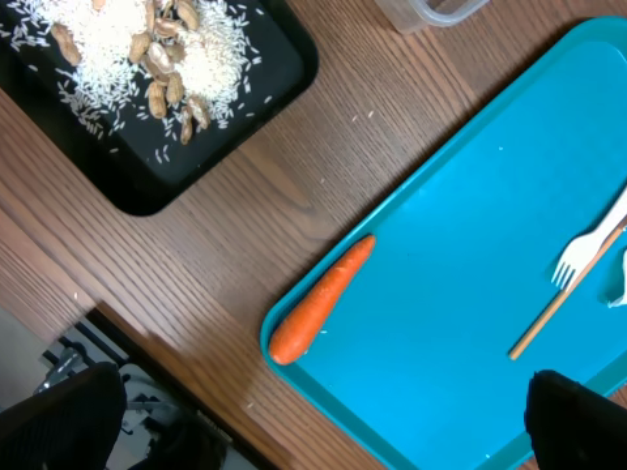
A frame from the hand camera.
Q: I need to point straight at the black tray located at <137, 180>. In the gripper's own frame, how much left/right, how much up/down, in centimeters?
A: 15 cm to the left and 4 cm down
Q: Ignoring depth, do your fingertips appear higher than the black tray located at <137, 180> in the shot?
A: No
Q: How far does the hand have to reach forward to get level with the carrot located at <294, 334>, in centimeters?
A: Roughly 22 cm
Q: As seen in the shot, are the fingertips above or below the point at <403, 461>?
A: Above
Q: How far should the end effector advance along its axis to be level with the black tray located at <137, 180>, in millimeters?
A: Roughly 255 mm
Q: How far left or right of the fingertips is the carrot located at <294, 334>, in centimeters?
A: 3 cm to the left
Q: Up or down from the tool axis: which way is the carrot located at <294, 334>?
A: Down
